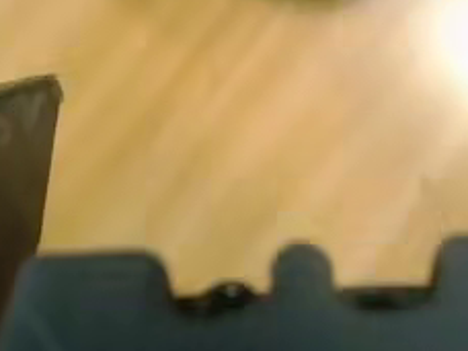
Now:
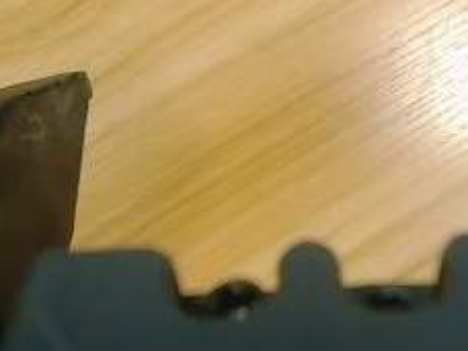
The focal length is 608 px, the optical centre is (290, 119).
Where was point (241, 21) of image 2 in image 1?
hidden
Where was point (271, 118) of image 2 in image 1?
out of view
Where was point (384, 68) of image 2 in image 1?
hidden
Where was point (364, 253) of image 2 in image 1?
out of view
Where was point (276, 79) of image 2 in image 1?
out of view
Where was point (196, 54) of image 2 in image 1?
out of view
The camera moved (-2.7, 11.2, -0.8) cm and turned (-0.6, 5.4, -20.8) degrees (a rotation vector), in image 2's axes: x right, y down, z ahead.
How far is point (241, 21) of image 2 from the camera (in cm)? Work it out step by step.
In image 1: hidden, so can't triangulate
Depth ≈ 24.8 cm
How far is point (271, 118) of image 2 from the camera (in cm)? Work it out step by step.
In image 1: out of view, so can't triangulate
Depth ≈ 25.0 cm
